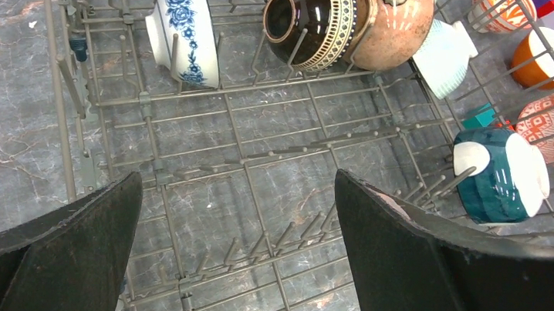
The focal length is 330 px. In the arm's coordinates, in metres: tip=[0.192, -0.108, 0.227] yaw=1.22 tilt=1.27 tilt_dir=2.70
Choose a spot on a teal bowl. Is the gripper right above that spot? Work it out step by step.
Teal bowl: pixel (505, 189)
Spot straight below the gripper: (180, 230)
Error right in the image ≈ 0.309 m
Error up in the image ≈ 0.033 m
Image right, in the arm's axes = (cos(yaw), sin(yaw)) = (cos(1.22), sin(1.22)) = (0.344, 0.939)
Image up, in the arm's axes = (-sin(yaw), cos(yaw)) = (-0.939, 0.344)
Move = error right × image right + error up × image up = 0.309 × (0.344, 0.939) + 0.033 × (-0.939, 0.344) = (0.075, 0.302) m
New position = tip + move = (0.192, -0.108) + (0.075, 0.302) = (0.267, 0.194) m
Distance to move = √(0.075² + 0.302²) = 0.311 m
Lined up (within 0.02 m)? 0.311 ≥ 0.02, so no
